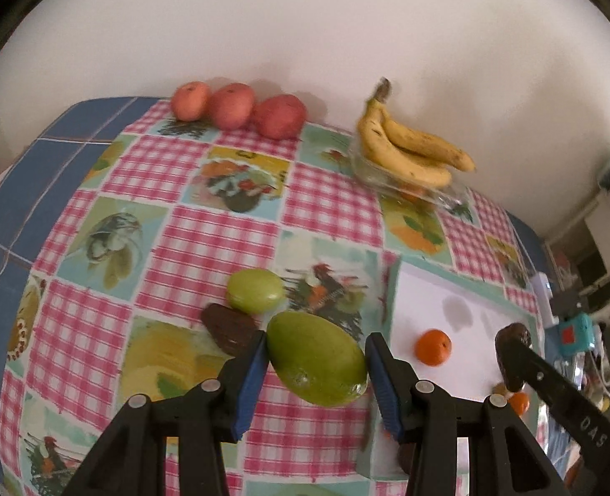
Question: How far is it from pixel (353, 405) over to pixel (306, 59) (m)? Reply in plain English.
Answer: ~0.485 metres

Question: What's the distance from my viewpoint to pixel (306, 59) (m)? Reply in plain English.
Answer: 0.344 metres.

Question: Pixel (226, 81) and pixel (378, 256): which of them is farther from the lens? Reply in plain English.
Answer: I'd go with pixel (226, 81).

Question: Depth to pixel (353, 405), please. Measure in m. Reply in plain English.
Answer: I'd estimate 0.199 metres.

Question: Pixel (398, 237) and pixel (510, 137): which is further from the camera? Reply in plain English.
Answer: That's pixel (510, 137).

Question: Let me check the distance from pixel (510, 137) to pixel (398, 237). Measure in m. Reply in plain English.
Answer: ~0.378 metres

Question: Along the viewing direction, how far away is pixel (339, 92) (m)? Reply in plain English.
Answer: Roughly 0.386 metres.

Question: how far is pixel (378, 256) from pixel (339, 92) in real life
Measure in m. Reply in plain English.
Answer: Around 0.300 metres, point to point.

